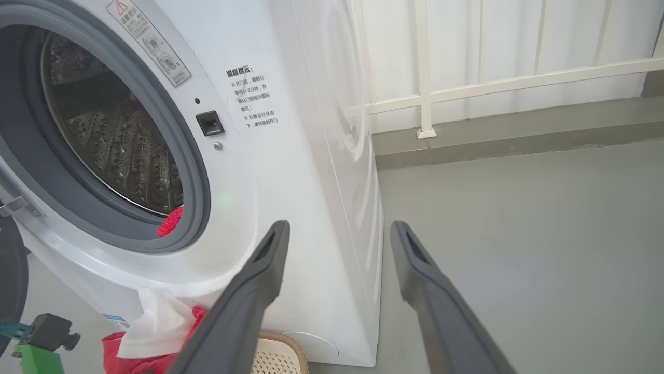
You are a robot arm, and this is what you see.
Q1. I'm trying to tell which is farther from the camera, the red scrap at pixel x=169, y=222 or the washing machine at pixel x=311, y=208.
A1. I'd go with the red scrap.

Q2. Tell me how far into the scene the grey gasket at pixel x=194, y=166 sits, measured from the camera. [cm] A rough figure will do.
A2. I'd say 28cm.

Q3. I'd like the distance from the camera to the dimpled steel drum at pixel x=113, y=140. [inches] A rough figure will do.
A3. It's about 23in away.

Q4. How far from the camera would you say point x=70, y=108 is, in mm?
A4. About 450mm.

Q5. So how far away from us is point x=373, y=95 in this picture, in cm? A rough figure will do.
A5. Maybe 111cm.

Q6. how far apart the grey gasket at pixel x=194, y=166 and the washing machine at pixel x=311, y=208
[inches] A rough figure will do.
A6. Around 5in, point to point.

